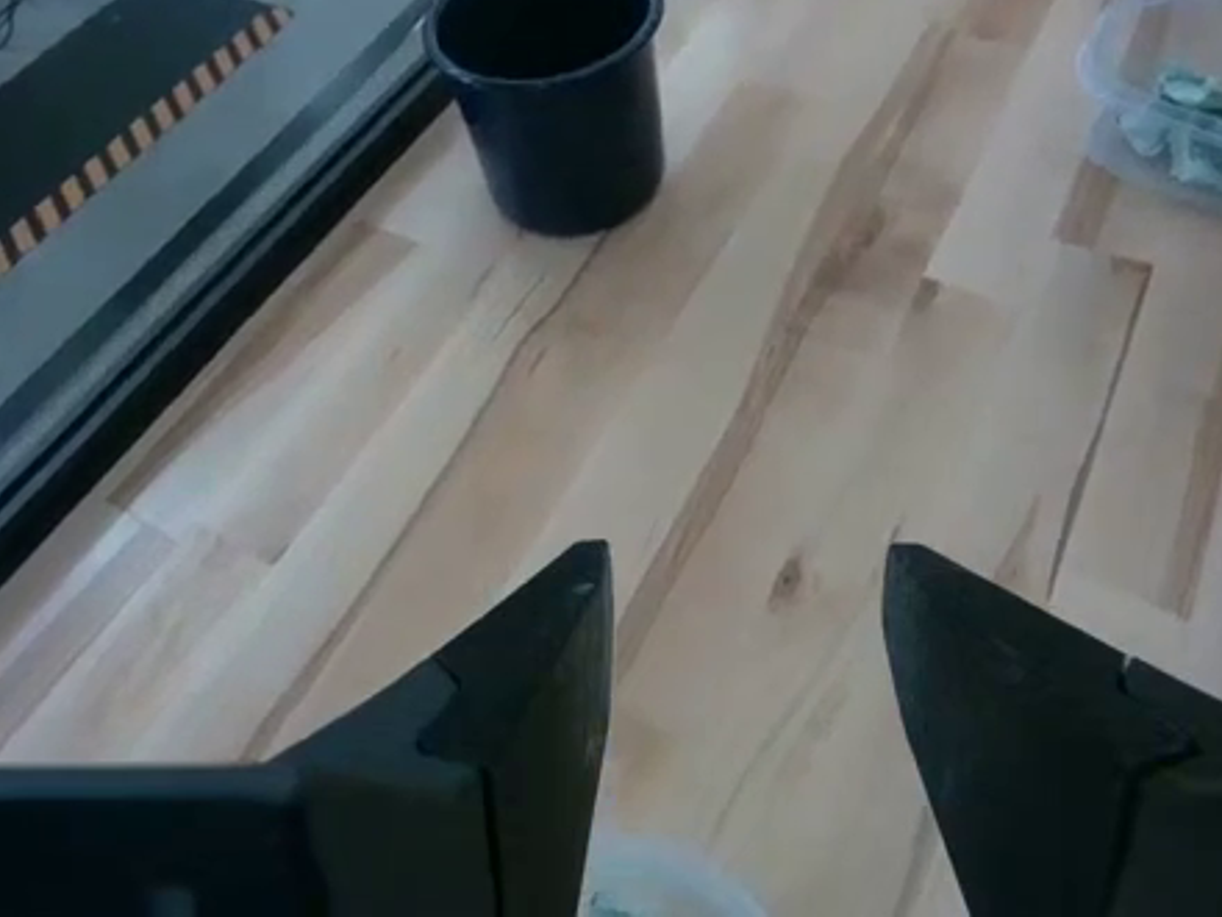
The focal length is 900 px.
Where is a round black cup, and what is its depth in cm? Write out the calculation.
Location: (540, 26)
Endpoints: (454, 91), (656, 91)
Span in pixels = 656 - 454 = 202 px
Actual span ≈ 8.6 cm
Depth = focal length * actual span / span in pixels = 900 * 8.6 / 202 = 38.3 cm
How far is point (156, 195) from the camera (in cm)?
183.5
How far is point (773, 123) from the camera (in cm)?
45.4
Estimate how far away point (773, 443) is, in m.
0.353
